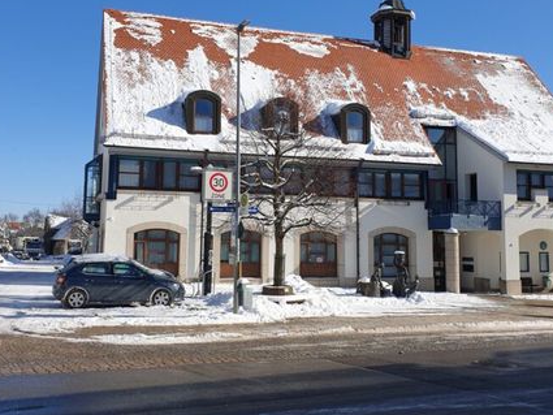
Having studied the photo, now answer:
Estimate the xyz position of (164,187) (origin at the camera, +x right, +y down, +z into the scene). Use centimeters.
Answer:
(-494, -87, 3033)

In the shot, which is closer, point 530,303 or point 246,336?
point 246,336

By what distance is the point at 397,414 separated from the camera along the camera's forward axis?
8.61 meters

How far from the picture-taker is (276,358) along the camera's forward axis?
1341 cm

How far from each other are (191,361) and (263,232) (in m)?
18.5

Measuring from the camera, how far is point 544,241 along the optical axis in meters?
35.4

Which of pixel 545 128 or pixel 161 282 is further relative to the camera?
pixel 545 128

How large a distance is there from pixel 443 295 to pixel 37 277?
22247mm

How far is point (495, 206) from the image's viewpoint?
3286 centimetres

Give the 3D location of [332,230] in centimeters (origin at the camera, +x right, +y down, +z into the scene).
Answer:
(259, 107, 3179)

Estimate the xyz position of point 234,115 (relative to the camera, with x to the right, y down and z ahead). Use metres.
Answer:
(-1.95, -4.33, 31.97)

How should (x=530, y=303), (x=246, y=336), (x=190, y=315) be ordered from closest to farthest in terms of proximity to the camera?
(x=246, y=336) → (x=190, y=315) → (x=530, y=303)

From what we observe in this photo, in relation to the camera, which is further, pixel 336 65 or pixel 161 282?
pixel 336 65

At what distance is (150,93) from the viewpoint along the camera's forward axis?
31875 millimetres

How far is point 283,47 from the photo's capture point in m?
37.9

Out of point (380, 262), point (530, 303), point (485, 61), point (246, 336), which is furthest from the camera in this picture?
point (485, 61)

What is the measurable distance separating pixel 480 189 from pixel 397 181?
171 inches

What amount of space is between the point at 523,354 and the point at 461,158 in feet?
72.2

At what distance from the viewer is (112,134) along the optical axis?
29326 millimetres

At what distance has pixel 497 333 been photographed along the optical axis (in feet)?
60.4

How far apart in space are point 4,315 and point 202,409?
40.6 ft

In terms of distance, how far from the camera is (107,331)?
1682 centimetres

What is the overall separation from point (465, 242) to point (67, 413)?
3012 cm
